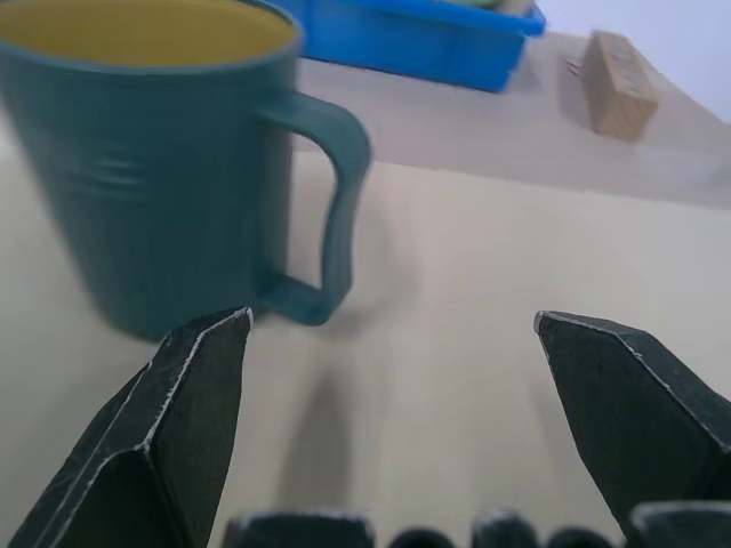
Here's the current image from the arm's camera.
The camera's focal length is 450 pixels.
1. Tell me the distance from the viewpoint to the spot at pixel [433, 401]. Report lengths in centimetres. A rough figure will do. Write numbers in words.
fifteen centimetres
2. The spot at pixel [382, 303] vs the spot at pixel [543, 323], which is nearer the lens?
the spot at pixel [543, 323]
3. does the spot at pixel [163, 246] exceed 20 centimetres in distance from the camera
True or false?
false
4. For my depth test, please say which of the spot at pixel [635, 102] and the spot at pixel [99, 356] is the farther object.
the spot at pixel [635, 102]
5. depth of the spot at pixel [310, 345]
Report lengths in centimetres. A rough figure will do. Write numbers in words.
sixteen centimetres
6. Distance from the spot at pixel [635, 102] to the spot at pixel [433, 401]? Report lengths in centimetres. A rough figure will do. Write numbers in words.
thirty centimetres
